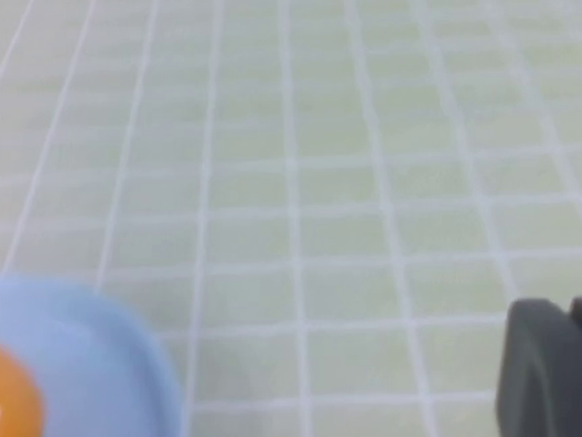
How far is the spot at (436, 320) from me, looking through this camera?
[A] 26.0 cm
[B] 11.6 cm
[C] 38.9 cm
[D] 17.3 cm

[C] 38.9 cm

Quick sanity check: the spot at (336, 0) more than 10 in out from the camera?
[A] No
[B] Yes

[B] Yes

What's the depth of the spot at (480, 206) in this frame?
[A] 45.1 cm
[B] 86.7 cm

[A] 45.1 cm

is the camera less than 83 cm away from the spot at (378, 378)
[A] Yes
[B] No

[A] Yes

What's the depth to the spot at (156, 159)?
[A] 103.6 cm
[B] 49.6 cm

[B] 49.6 cm

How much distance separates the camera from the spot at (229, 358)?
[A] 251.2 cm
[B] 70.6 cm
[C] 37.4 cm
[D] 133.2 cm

[C] 37.4 cm

